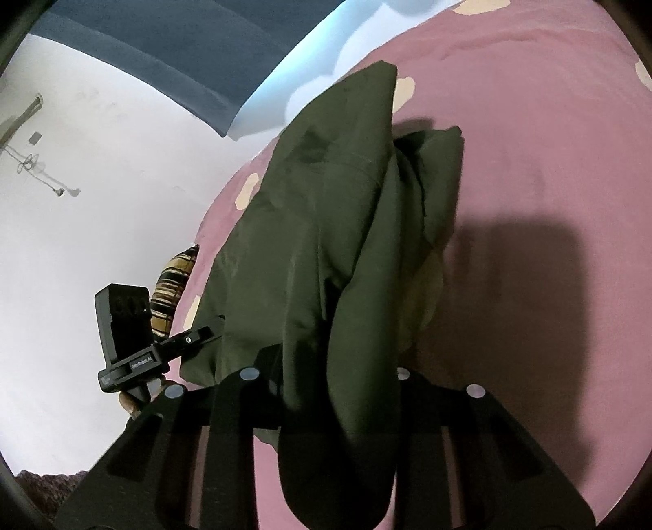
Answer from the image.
> Work out how far the point at [448, 128] is from the camera's viewpoint. Answer in cm.
16.0 centimeters
> Let me know the depth of the point at [185, 169]. Answer in cm.
104.3 centimeters
> Camera-to-point at [166, 143] range in cm?
89.2 centimeters
> How far off is the point at [463, 88] from whoever took this picture in cm?
15.4 centimeters
> If you stretched a string from the point at [448, 128] straight to the point at [202, 137], how long would it be in cm?
104.0 centimeters
